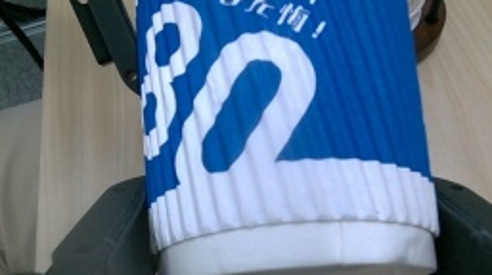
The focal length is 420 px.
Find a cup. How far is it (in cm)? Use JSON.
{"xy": [280, 94], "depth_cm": 6.5}
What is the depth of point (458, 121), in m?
0.247
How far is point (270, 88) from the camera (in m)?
0.065
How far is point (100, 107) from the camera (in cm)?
29.2
